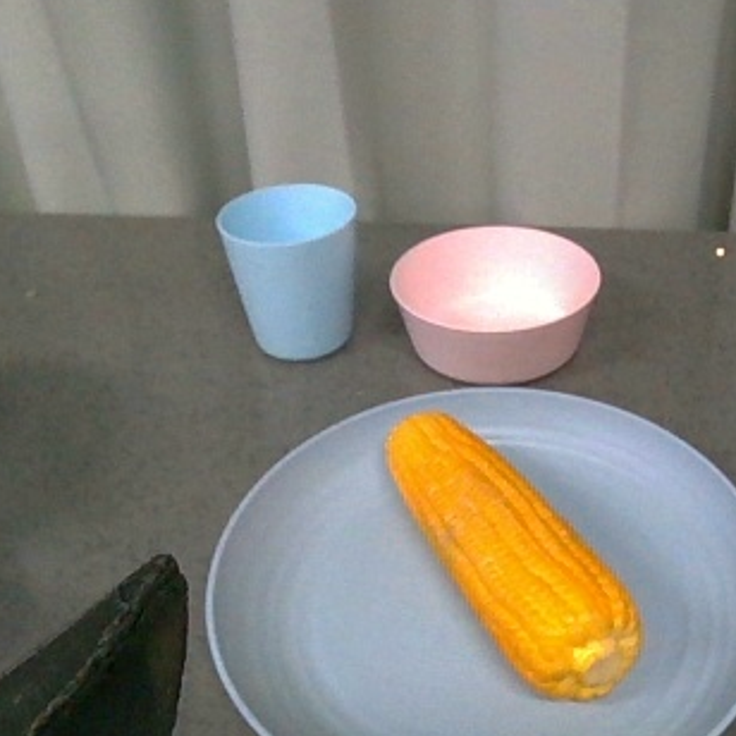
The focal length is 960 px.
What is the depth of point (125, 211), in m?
0.738
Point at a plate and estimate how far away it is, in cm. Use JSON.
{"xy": [350, 653], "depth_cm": 37.6}
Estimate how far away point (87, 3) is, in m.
0.638
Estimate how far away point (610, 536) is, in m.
0.428
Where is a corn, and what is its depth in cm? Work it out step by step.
Pixel: (548, 598)
Edge pixels: (464, 592), (556, 512)
Span in pixels = sqrt((556 - 464)^2 + (592 - 512)^2) = 122 px
Actual span: about 4.7 cm
Depth = focal length * actual span / span in pixels = 960 * 4.7 / 122 = 37.0 cm
